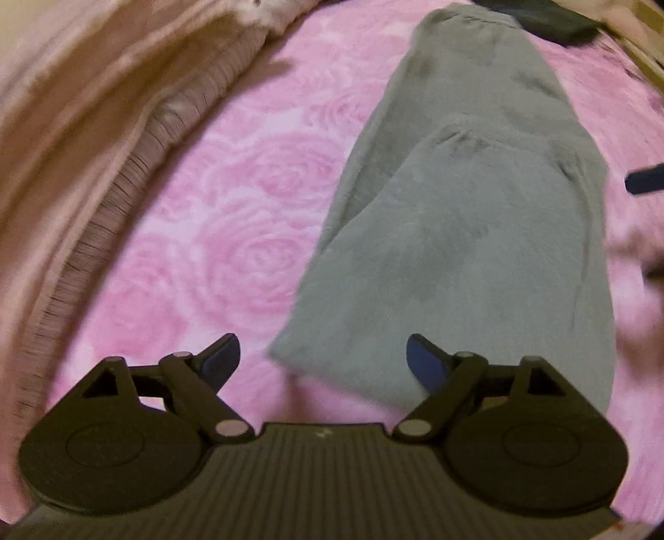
What is the distance between the camera and the point at (512, 138)? Use centimeters. Answer: 25.4
What's the distance from my viewpoint to the point at (66, 171)? Use centimeters. Answer: 21.2
Check: the point at (84, 305) nearer than 11 cm to camera? (yes/no) Answer: No.
Q: distance between the point at (84, 305) and the point at (66, 171)? Use centimeters. Answer: 14.0
Is the distance from the camera to the point at (489, 267) greater than the distance to the point at (373, 30)? (yes/no) Answer: No.
Between the point at (162, 31) and the point at (193, 51), how much farther out is the latter? Use centimeters. Answer: 4.7
